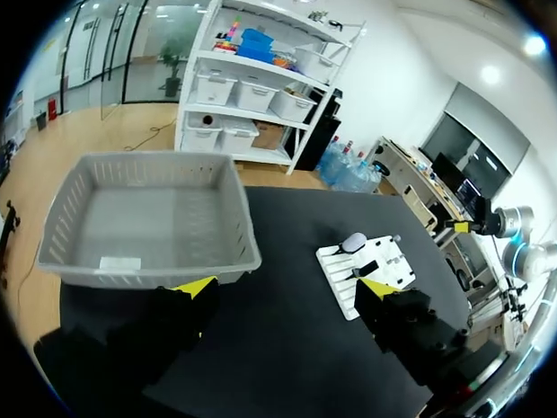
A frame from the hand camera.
1. Along the viewing direction, how far away is point (370,253)? (in m)
About 0.415 metres.
2. Next, the distance between the case near (353,242) and point (427,183). (in m)
The distance is about 2.228 metres.
3. Estimate the distance from the camera to the box near (152,262). (in m)
0.242 metres, roughly.
4. what's the real distance the box near (152,262) to point (333,303)
(in m)
Roughly 0.314 metres.
5. Estimate the distance from the camera to point (428,104). (in m)
2.016 metres, roughly.
6. If I'm looking through this camera, how far away is the case near (353,242)? (in m)
The depth is 0.354 metres.
7. Could you figure out which of point (427,183) and point (203,194) is farther away?
Point (427,183) is the more distant one.
